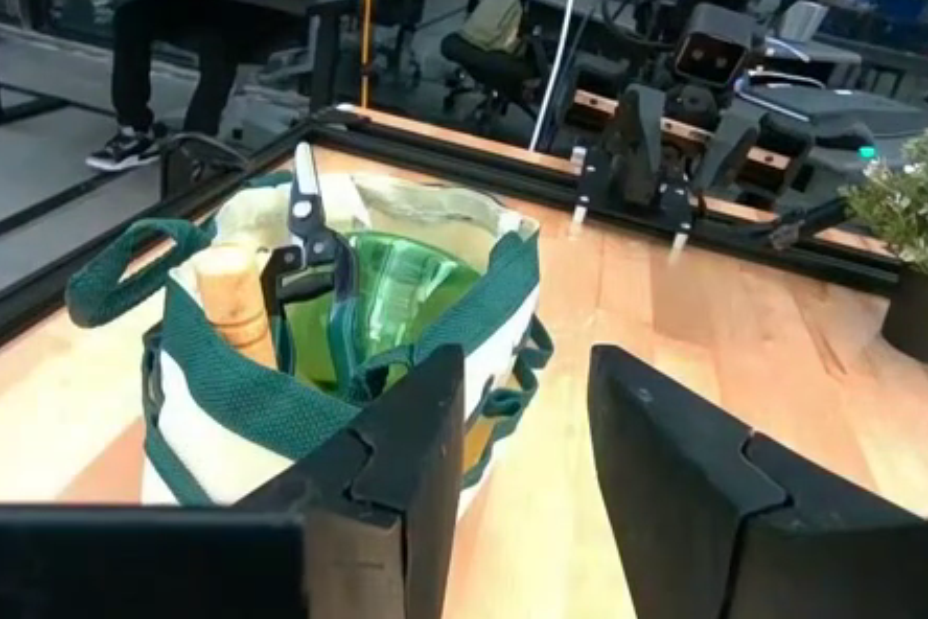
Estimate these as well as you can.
Tell me how to nudge the arm so it's aiming right at the bag located at (239, 417).

It needs 0.067 meters left and 0.041 meters down.

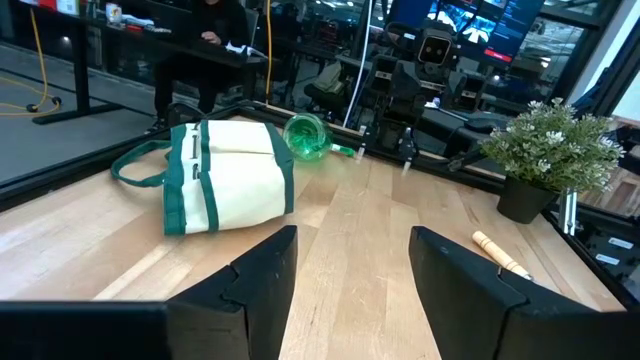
Tell me how to nudge the arm so it's aiming right at the wooden handle.

It needs 0.230 meters right and 0.192 meters down.

